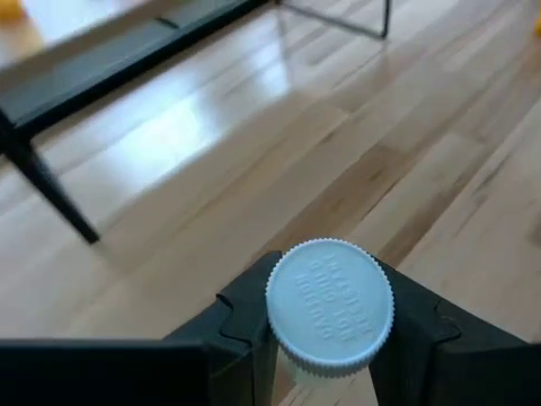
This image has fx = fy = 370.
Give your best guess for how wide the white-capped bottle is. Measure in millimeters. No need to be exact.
26 millimetres wide.
